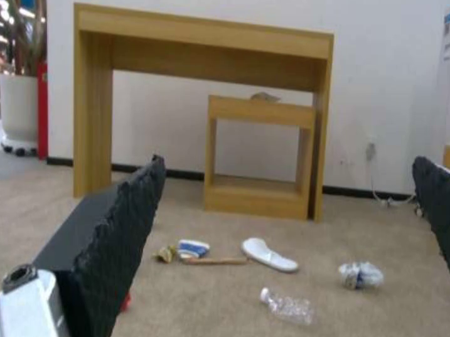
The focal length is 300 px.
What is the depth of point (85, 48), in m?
1.613
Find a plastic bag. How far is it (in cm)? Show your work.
Pixel: (358, 275)
Opposite edges: (341, 277), (381, 272)
Size in the image = √((381 − 341)² + (277 − 272)²) = 40 px
Real size ≈ 13.8 cm
Depth = focal length × real size / size in the image = 300 × 13.8 / 40 = 103.5 cm
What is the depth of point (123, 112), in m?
2.226
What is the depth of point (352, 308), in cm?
96.8
